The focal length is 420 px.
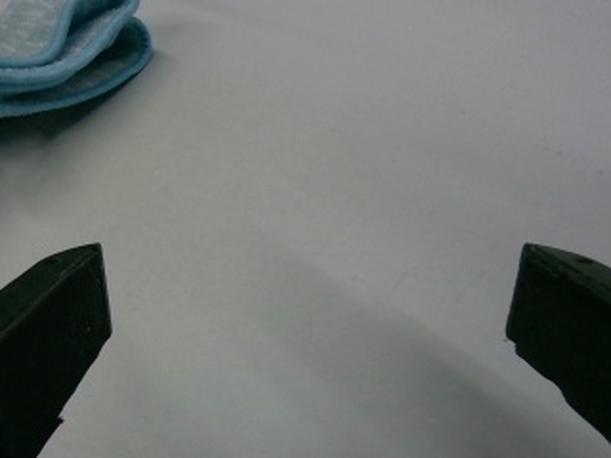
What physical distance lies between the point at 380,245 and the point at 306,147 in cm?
6.4

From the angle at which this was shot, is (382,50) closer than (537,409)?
No

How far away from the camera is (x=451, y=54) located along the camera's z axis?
218 millimetres

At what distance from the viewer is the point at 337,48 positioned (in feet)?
0.779

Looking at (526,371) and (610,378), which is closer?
(610,378)

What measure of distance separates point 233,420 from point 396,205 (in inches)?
4.00

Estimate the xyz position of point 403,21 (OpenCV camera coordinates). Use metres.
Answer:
(0.055, -0.118, 0.240)

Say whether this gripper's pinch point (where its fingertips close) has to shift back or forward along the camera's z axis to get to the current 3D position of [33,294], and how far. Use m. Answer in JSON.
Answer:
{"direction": "back", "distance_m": 0.048}

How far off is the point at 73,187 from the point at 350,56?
6.54 inches

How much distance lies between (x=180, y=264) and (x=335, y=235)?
6.6 centimetres

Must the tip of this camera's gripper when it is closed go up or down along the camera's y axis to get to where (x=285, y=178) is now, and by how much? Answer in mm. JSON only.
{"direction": "up", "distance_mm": 32}

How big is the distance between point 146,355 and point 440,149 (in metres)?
0.147

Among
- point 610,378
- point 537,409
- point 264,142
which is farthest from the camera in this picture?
point 264,142

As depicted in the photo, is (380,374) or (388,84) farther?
(388,84)

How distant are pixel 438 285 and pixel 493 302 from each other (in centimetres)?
1.8

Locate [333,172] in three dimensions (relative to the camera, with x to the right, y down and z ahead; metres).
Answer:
(0.012, -0.025, 0.187)

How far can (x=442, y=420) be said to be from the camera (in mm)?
127

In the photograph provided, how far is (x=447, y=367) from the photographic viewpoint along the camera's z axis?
0.135 meters

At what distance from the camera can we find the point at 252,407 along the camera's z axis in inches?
5.34

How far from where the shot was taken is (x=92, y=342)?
79 mm

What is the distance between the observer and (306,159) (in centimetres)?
19.4

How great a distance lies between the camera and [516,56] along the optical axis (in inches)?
8.23

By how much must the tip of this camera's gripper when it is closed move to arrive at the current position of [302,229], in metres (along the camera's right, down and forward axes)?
(0.000, -0.008, 0.060)

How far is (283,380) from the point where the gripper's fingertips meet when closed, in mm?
51

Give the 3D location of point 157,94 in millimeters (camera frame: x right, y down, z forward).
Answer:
(-90, -82, 243)

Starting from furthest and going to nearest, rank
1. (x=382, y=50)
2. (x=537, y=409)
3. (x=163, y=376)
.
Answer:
(x=382, y=50) → (x=163, y=376) → (x=537, y=409)

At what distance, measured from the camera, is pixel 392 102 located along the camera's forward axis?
206 mm
